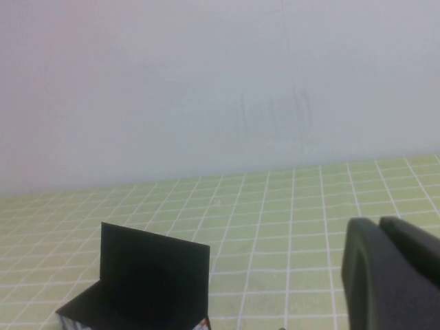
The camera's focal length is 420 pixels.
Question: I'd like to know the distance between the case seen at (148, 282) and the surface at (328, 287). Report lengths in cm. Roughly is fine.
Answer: Just about 19 centimetres.

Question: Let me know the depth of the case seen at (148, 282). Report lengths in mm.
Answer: I'd say 434 millimetres.

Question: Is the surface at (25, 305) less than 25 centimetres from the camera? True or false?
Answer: false

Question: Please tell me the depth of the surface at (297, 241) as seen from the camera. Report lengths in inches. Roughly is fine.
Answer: I'd say 21 inches.

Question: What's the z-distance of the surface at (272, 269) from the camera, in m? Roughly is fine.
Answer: Roughly 0.50 metres from the viewpoint.

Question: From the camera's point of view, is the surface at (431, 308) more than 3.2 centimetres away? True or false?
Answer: true

